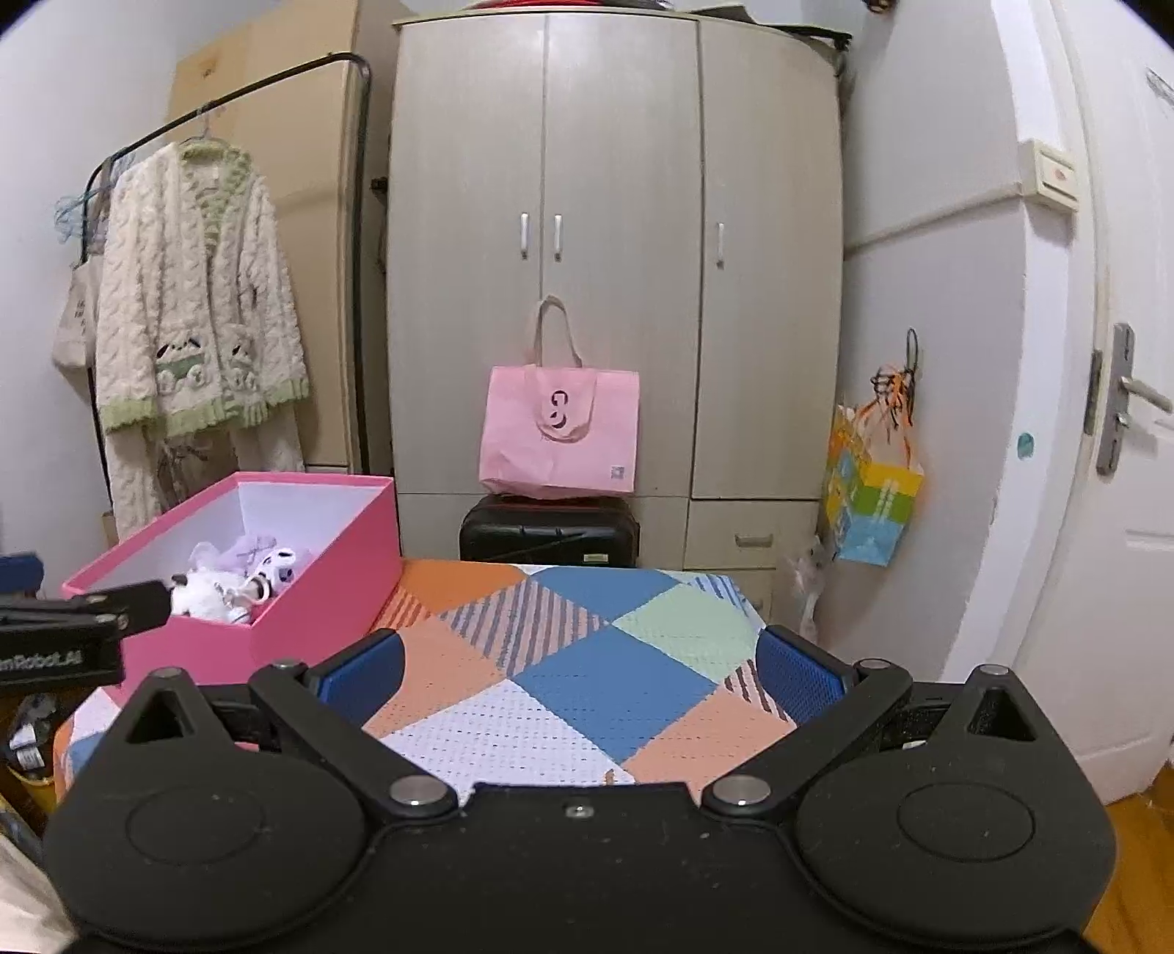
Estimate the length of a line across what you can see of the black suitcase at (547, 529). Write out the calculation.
Real span ≈ 35.9 cm
Opposite edges: (462, 526), (639, 533)
Span in pixels = √((639 − 462)² + (533 − 526)²) = 177 px
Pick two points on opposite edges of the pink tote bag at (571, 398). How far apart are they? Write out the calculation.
Real span ≈ 31.7 cm
Opposite edges: (487, 392), (638, 404)
Span in pixels = √((638 − 487)² + (404 − 392)²) = 151 px
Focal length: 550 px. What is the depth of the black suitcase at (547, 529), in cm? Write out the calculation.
Distance = focal length × real span ÷ span in pixels = 550 × 35.9 ÷ 177 = 111.6 cm
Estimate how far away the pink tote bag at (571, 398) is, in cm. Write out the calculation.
Distance = focal length × real span ÷ span in pixels = 550 × 31.7 ÷ 151 = 115.5 cm
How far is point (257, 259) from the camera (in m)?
1.020
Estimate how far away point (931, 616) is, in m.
0.756
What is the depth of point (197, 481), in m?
1.341
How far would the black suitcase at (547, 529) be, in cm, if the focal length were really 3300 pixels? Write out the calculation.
Distance = focal length × real span ÷ span in pixels = 3300 × 35.9 ÷ 177 = 669.3 cm
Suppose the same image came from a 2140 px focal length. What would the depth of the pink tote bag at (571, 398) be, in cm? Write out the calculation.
Distance = focal length × real span ÷ span in pixels = 2140 × 31.7 ÷ 151 = 449.3 cm
